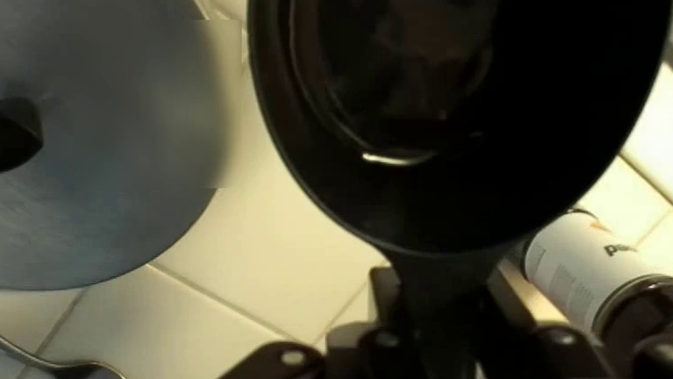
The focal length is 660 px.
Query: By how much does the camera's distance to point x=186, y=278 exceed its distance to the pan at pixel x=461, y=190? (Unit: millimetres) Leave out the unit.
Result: 135
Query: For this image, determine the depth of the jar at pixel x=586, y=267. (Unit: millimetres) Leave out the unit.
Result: 278
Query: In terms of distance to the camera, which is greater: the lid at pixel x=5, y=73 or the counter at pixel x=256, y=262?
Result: counter
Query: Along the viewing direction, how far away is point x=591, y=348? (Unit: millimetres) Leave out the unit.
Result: 124
